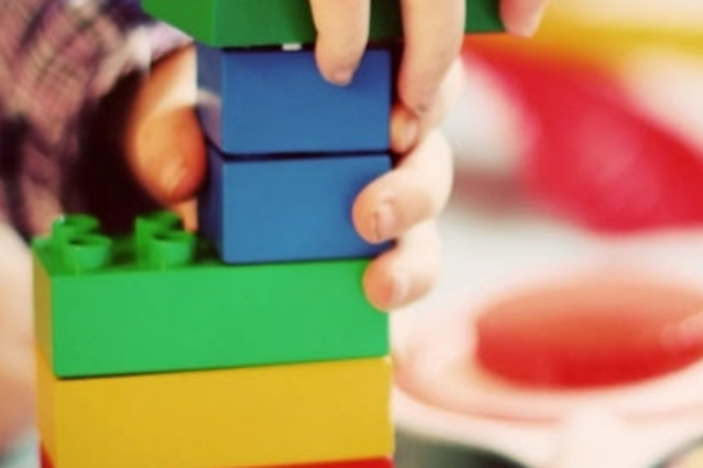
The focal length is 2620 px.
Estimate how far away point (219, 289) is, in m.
0.47
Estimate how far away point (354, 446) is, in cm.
47.8
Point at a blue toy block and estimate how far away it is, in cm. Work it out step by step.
Position in the image: (291, 102)
Edges: (198, 95), (389, 110)
Size in pixels = sqrt((389 - 198)**2 + (110 - 95)**2) = 192 px
Physical size ~ 3.4 cm
Depth = focal length * physical size / size in pixels = 2620 * 3.4 / 192 = 46.4 cm
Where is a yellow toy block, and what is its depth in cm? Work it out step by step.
Position in the image: (217, 418)
Edges: (42, 429), (389, 408)
Size in pixels = sqrt((389 - 42)**2 + (429 - 408)**2) = 348 px
Physical size ~ 6.3 cm
Depth = focal length * physical size / size in pixels = 2620 * 6.3 / 348 = 47.4 cm
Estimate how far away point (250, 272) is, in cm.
46.7
